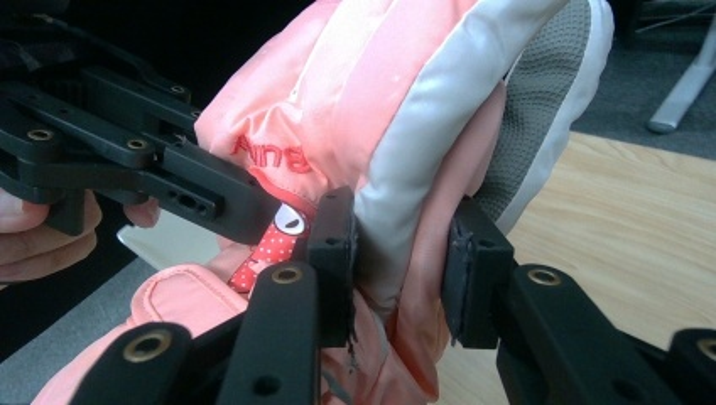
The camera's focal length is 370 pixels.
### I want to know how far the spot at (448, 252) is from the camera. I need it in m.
0.087 meters

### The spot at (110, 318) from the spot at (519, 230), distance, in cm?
144.3 centimeters

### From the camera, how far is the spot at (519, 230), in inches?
15.6 inches

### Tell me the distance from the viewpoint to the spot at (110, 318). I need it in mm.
1301 millimeters

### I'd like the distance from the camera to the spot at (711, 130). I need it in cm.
112.7 centimeters

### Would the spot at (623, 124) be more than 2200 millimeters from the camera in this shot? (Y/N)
N

